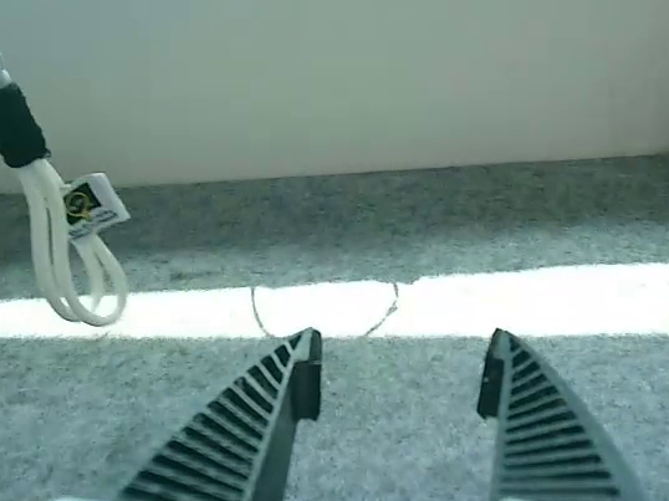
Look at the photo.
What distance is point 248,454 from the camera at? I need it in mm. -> about 94 millimeters
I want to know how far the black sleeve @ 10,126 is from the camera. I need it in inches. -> about 8.4 inches
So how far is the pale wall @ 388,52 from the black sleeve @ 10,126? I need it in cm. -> about 29.4 centimeters
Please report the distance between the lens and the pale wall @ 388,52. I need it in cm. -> about 43.4 centimeters
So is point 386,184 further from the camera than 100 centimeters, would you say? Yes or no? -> no
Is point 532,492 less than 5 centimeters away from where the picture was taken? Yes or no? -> no
